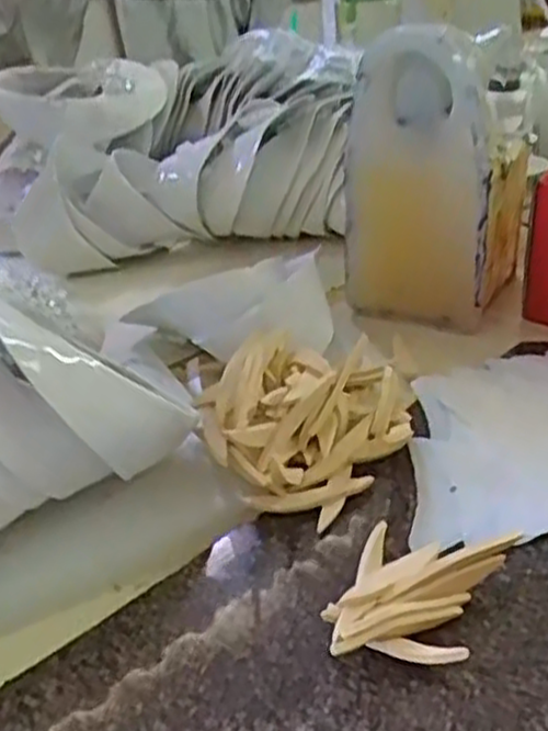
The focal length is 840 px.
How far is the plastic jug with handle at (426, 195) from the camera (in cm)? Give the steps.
Edge pixels: (454, 27), (417, 320)
Real size: about 22.2 cm
Apparent size = sqrt((454 - 417)^2 + (320 - 27)^2) = 295 px
Depth = focal length * real size / apparent size = 840 * 22.2 / 295 = 63.2 cm
